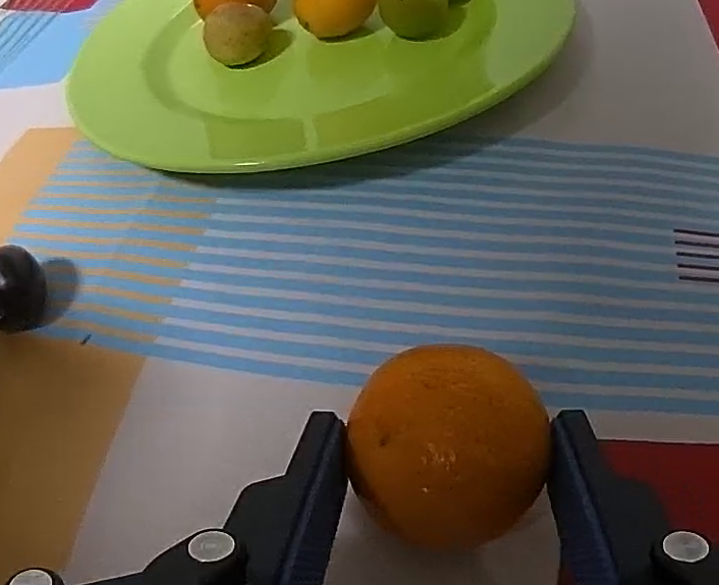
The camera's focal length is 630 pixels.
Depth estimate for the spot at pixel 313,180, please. Roughly 202mm from the viewpoint.
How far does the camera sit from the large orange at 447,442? The camera is 102mm from the large orange at 447,442.
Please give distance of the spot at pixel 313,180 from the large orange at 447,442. 120mm or so.
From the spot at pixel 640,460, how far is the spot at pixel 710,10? 236mm
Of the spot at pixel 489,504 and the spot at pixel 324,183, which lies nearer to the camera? The spot at pixel 489,504 is nearer.
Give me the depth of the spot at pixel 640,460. Roughly 129mm.
